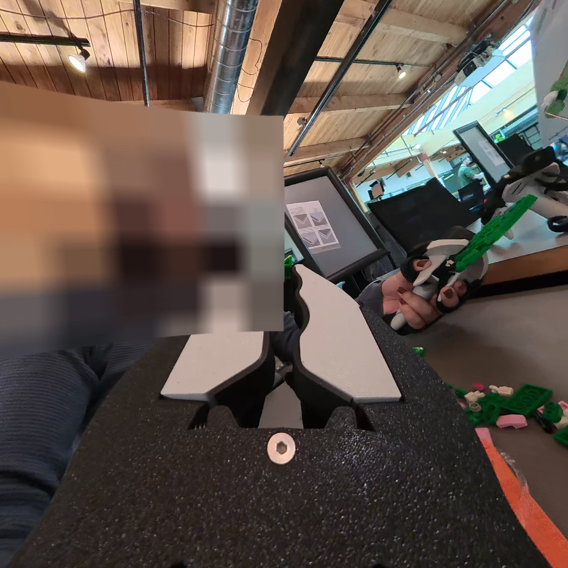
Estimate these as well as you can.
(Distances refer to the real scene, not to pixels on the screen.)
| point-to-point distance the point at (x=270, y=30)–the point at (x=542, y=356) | 3.1 m. |
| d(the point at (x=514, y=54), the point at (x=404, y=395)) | 6.7 m. |
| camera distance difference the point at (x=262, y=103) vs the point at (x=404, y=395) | 2.6 m. |
